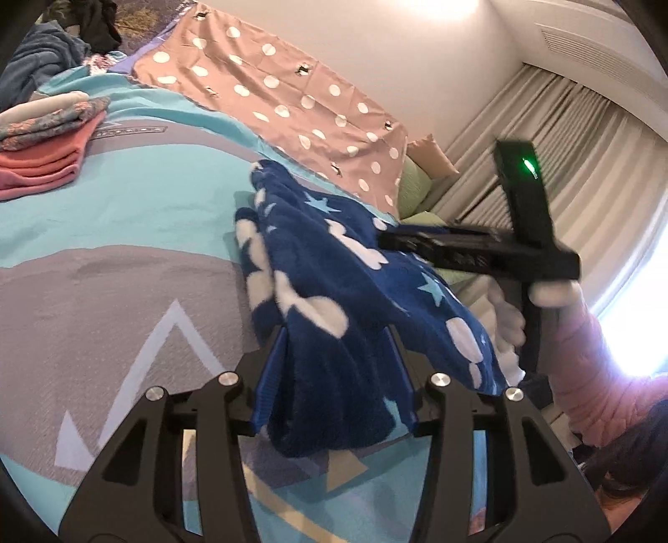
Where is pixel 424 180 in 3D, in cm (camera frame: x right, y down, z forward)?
(62.4, -58.4, 162.4)

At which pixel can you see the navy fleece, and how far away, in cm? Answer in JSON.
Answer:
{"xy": [334, 293], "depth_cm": 17.7}

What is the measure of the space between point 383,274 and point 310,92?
44.60 inches

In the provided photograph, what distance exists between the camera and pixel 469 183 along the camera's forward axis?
1.552 m

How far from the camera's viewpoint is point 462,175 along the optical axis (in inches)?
63.07

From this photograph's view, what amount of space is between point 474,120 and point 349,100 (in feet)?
3.736

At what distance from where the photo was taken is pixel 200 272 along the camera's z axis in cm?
17.3

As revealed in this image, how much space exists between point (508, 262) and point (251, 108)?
944 mm

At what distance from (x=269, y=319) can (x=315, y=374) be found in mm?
49

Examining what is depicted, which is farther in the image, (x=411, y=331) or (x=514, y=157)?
(x=411, y=331)

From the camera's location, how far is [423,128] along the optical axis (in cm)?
153.6

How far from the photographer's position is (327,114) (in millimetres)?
1095

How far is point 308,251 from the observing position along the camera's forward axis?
0.194 m

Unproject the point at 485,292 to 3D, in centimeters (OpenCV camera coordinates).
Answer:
(91.6, 15.8, 136.1)

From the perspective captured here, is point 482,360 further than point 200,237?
Yes

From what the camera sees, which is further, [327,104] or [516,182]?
[327,104]

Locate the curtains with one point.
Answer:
(564,146)

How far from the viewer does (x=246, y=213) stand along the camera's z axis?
0.234 metres

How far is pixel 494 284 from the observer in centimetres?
18.3
